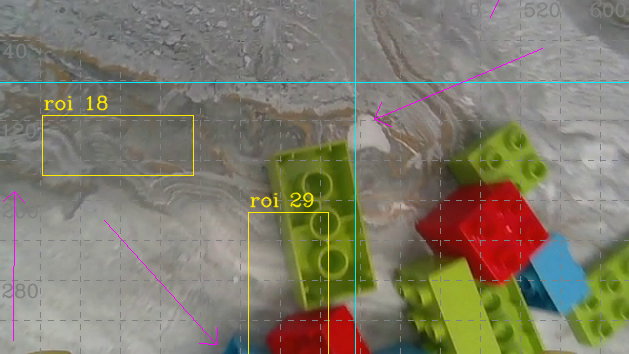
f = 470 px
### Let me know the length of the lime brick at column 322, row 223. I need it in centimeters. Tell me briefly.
I make the lime brick at column 322, row 223 about 6.3 cm.

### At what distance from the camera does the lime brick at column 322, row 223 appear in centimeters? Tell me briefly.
Depth: 19.6 cm.

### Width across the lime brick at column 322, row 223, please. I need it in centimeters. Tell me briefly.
Looks like 3.5 cm.

